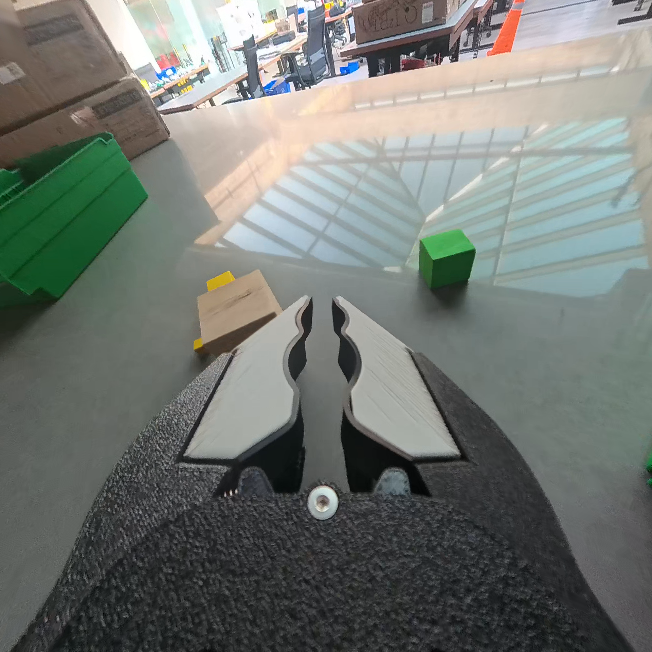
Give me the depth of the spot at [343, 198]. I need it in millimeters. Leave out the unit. 338
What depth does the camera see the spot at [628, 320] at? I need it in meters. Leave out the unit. 0.168
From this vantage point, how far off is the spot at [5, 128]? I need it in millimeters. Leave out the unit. 554
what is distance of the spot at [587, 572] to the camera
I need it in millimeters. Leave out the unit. 112
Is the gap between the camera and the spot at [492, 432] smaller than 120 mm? yes
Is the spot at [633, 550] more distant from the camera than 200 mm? no
